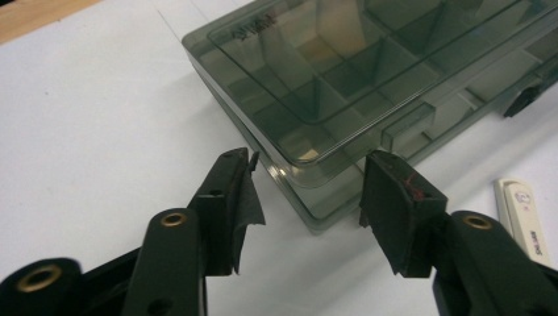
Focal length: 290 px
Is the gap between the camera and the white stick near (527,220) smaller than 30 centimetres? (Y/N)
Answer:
Y
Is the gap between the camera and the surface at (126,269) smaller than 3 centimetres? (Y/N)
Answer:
N
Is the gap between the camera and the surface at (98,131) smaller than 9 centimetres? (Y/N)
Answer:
N
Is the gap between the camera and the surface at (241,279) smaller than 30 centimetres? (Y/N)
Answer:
Y
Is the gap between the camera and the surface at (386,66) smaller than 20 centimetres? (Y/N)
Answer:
Y
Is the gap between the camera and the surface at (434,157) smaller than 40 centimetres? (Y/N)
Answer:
Y
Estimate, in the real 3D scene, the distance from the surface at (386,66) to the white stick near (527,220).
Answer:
roughly 11.0 centimetres
